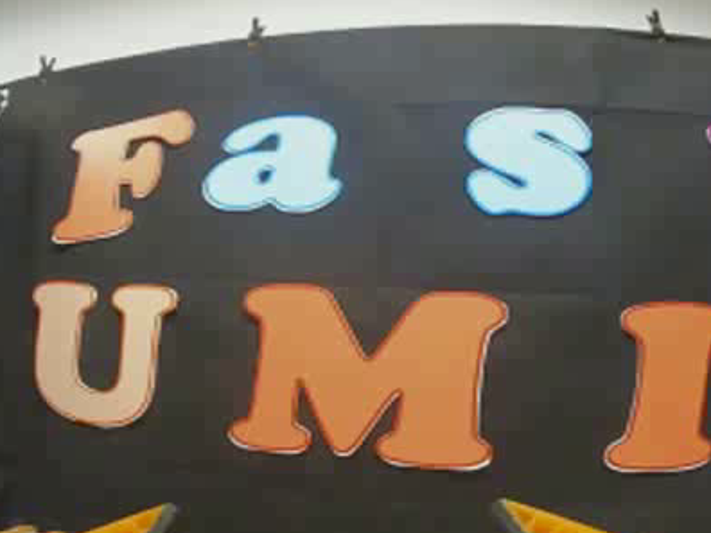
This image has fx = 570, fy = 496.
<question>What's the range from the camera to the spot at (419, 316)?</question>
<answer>0.693 m.</answer>
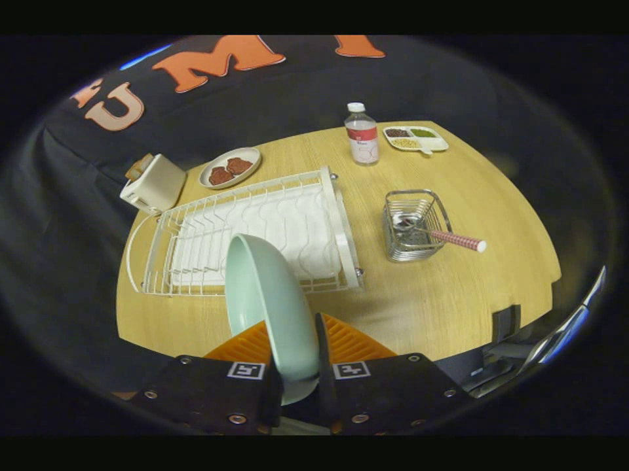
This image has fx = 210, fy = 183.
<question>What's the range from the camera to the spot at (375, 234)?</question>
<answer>0.343 m.</answer>
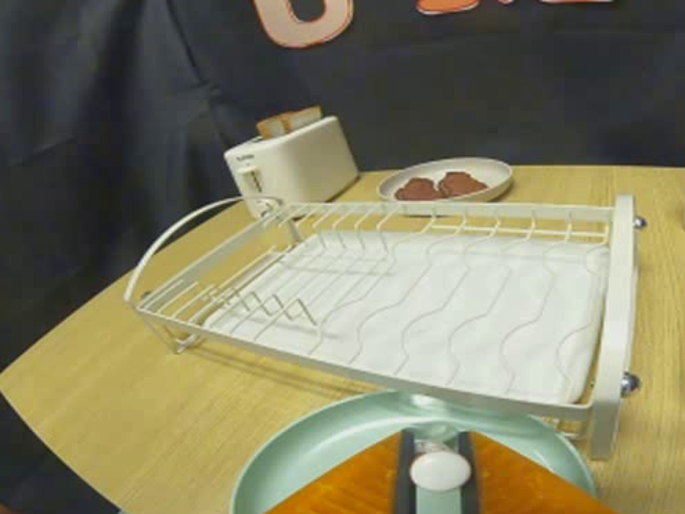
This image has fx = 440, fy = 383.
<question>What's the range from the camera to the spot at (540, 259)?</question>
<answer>0.361 m.</answer>
